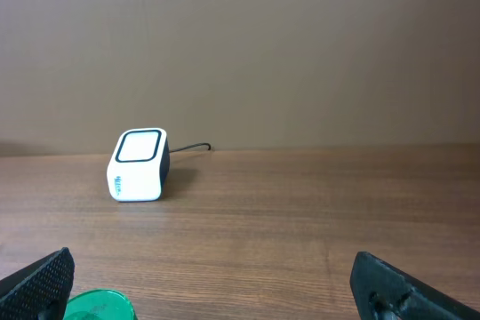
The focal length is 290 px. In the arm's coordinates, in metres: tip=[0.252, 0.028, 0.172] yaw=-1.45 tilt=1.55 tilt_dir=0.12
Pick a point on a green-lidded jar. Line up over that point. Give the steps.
Green-lidded jar: at (100, 305)
Spot straight below the gripper: below the picture
Gap right in the picture ≈ -0.092 m
Gap up in the picture ≈ 0.072 m
Picture right, in the arm's axes = (cos(yaw), sin(yaw)) = (cos(-1.45), sin(-1.45)) = (0.121, -0.993)
Picture up, in the arm's axes = (-sin(yaw), cos(yaw)) = (0.993, 0.121)
Move = gap right × picture right + gap up × picture up = -0.092 × (0.121, -0.993) + 0.072 × (0.993, 0.121) = (0.060, 0.100) m
Target = tip + move = (0.252, 0.028) + (0.060, 0.100) = (0.312, 0.128) m
Distance to move = √(0.060² + 0.100²) = 0.117 m
Lined up before moving (within 0.02 m)? 0.117 ≥ 0.02, so no
